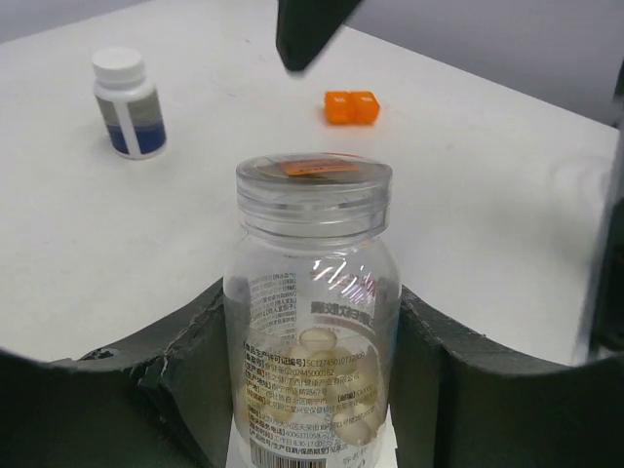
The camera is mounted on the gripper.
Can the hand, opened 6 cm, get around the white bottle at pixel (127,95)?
yes
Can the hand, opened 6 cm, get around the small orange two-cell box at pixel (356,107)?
yes
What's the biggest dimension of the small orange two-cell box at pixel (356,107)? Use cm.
I'd put the small orange two-cell box at pixel (356,107) at 6.1 cm.
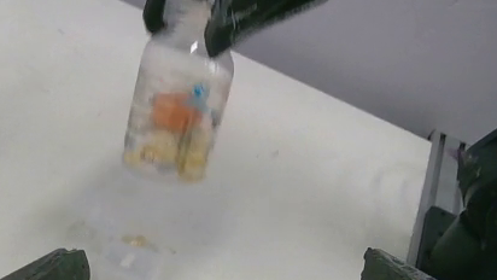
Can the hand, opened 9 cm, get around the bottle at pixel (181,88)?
yes
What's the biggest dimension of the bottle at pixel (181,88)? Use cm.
I'd put the bottle at pixel (181,88) at 9.6 cm.
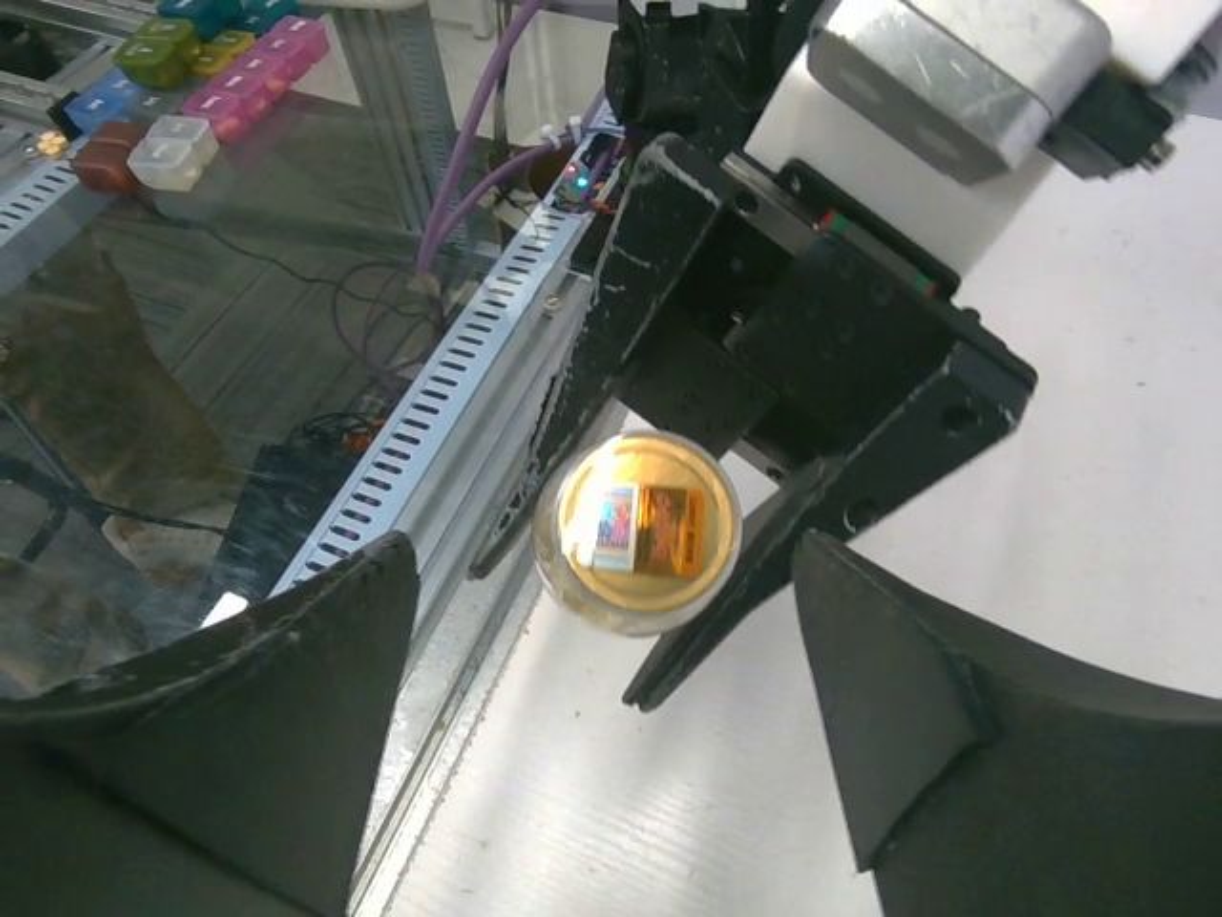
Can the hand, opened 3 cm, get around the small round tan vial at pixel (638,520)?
no
